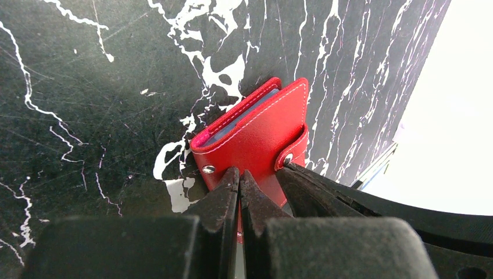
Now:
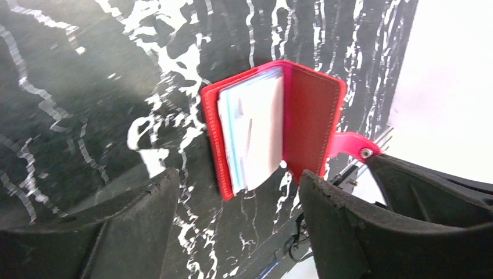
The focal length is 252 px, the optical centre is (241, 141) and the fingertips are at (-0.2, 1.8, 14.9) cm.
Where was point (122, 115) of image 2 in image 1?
[151, 140]
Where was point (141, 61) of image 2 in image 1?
[181, 74]
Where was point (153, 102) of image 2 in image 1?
[189, 123]
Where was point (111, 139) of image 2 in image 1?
[134, 170]
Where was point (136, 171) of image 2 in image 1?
[159, 204]
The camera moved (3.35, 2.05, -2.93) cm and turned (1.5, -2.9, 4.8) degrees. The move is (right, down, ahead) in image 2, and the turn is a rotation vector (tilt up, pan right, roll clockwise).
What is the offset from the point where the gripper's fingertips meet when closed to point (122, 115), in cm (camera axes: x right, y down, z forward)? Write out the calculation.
Same point in image 1: (151, 140)
Lens distortion: small
Without the rotation = (151, 140) rotated by (-1.5, 2.9, -4.8) degrees = (166, 153)
Parallax in x = 166 - 122 = 44 px
Pixels from centre = 166 - 241 = -75 px
Depth = (focal length × move right - pixels from centre × move ahead) / parallax = (252 × 3.35 - (-75) × (-2.93)) / 44 = (844.2 - 219.75) / 44 = 624.45 / 44 = 14.2 cm
Right of the camera = (x - centre x) × depth / focal length = (122 - 241) × 14.2 / 252 = -6.7 cm
Down from the camera = (y - centre y) × depth / focal length = (115 - 141) × 14.2 / 252 = -1.5 cm
Offset = (right, down, depth) - fingertips = (-6.7, -1.5, 14.2) - (-0.2, 1.8, 14.9) = (-6.5, -3.3, -0.7) cm
Is that point where the fingertips would close? no
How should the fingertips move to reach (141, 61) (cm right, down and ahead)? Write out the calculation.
Same point in image 1: (181, 74)
Lens distortion: small
Without the rotation = (181, 74) rotated by (-1.5, 2.9, -4.8) degrees = (190, 86)
Parallax in x = 190 - 141 = 49 px
Pixels from centre = 190 - 241 = -51 px
Depth = (focal length × move right - pixels from centre × move ahead) / parallax = (252 × 3.35 - (-51) × (-2.93)) / 49 = (844.2 - 149.43) / 49 = 694.77 / 49 = 14.2 cm
Right of the camera = (x - centre x) × depth / focal length = (141 - 241) × 14.2 / 252 = -5.6 cm
Down from the camera = (y - centre y) × depth / focal length = (61 - 141) × 14.2 / 252 = -4.5 cm
Offset = (right, down, depth) - fingertips = (-5.6, -4.5, 14.2) - (-0.2, 1.8, 14.9) = (-5.4, -6.3, -0.7) cm
Is that point where the fingertips would close? no
